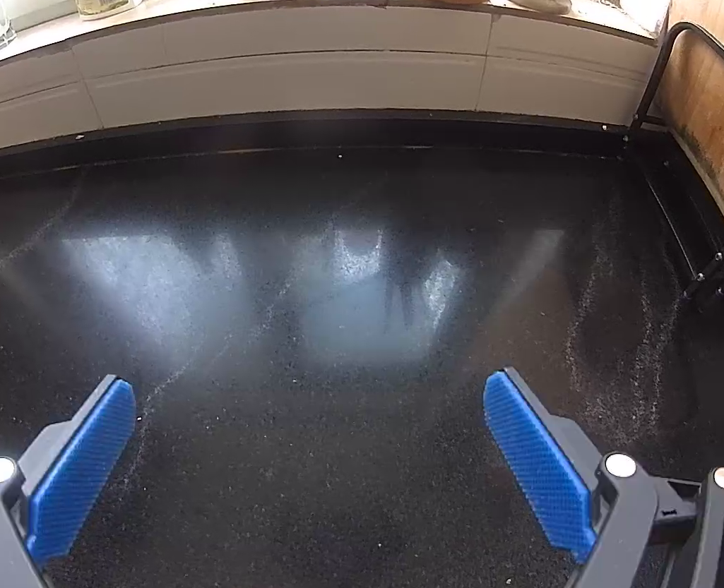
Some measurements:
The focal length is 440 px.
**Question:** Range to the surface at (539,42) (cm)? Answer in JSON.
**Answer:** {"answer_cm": 36.1}

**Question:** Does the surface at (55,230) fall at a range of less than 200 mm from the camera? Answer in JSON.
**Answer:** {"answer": false}

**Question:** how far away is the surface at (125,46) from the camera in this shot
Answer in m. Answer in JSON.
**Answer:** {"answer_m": 0.340}

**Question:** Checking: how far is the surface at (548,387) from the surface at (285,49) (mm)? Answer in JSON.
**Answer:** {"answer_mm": 383}

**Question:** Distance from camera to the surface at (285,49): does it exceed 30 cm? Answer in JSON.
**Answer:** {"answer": true}

